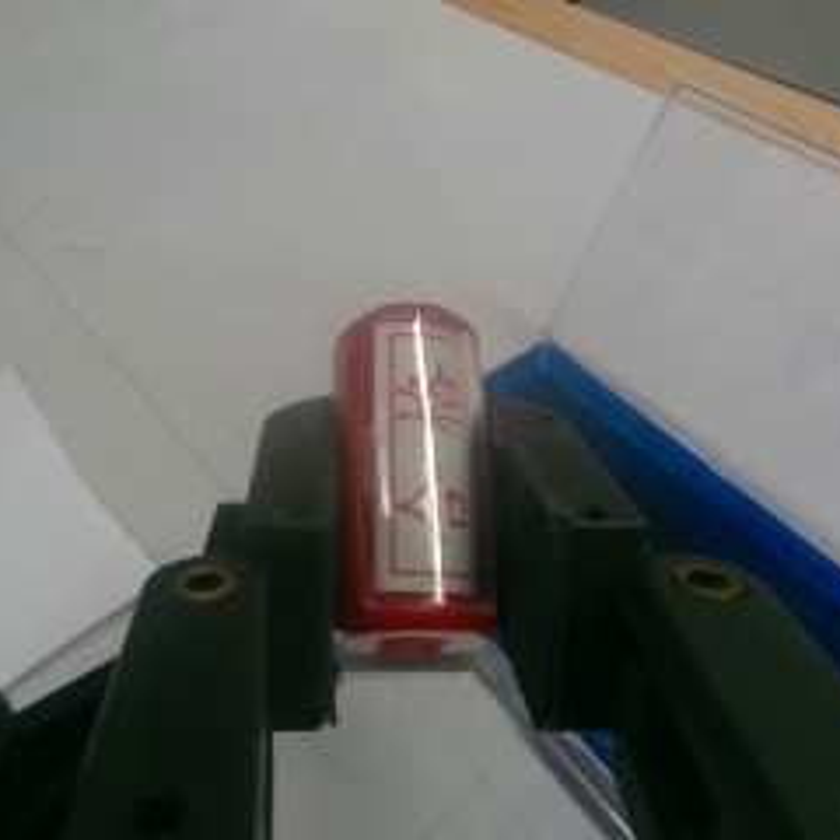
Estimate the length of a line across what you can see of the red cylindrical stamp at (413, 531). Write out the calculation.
True size ≈ 4.6 cm
Edge pixels: (410, 305), (415, 655)
Size in pixels = √((415 - 410)² + (655 - 305)²) = 350 px
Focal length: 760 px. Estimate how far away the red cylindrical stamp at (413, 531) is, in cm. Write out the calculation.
Depth = focal length · true size / size in pixels = 760 · 4.6 / 350 = 10.0 cm
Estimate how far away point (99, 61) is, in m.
0.418
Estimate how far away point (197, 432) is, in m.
0.245
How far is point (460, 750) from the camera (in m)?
0.180
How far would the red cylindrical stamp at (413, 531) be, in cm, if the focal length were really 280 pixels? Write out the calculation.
Depth = focal length · true size / size in pixels = 280 · 4.6 / 350 = 3.7 cm
